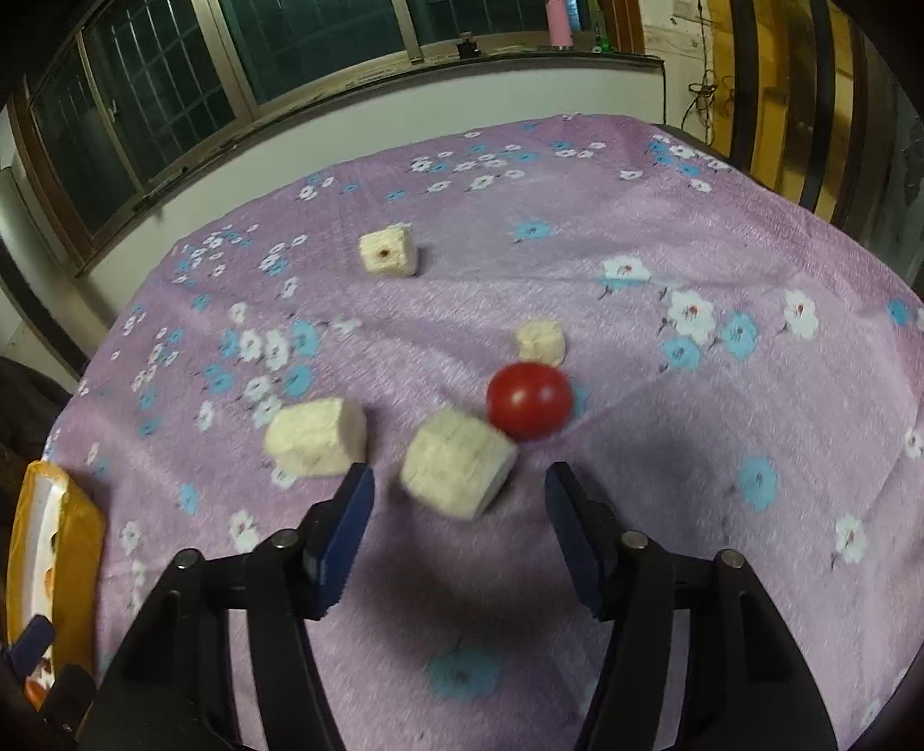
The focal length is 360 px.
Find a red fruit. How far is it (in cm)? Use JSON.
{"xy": [531, 400], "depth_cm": 11.2}
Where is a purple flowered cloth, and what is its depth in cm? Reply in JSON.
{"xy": [742, 366], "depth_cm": 11.8}
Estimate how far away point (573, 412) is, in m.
0.129
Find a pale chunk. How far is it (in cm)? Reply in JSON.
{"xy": [457, 463], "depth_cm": 10.1}
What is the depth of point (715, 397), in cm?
11.7
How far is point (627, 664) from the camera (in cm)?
4.0
